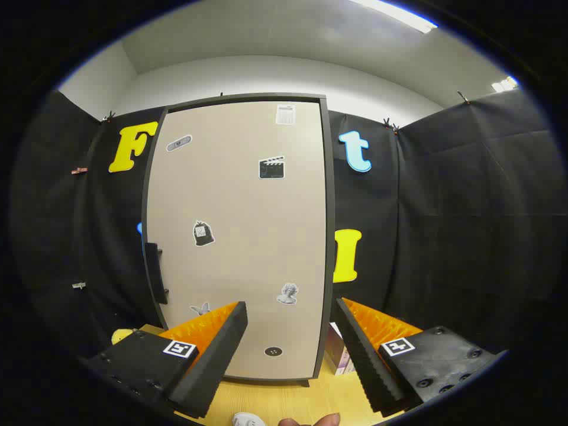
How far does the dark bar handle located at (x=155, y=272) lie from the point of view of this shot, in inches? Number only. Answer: 12.7
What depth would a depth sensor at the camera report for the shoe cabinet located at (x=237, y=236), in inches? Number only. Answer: 13.2
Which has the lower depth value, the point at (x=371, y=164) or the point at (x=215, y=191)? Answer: point at (x=215, y=191)
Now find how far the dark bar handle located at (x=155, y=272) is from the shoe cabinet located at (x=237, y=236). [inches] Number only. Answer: 8.1
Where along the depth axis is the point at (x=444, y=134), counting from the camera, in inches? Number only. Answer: 23.5
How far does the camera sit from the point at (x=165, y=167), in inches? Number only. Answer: 13.6
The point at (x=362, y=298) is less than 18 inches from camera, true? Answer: no
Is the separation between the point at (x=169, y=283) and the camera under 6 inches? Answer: no
